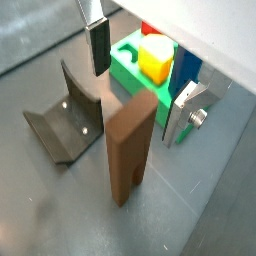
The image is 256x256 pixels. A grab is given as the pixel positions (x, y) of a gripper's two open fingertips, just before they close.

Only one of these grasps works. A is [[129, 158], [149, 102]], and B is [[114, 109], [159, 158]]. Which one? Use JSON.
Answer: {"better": "B", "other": "finger_hits_object"}

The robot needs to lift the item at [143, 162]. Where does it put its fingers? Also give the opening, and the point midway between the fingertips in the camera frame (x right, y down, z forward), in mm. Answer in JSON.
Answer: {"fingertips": [[96, 144], [165, 134]], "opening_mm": 80, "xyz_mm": [7, 10, 177]}

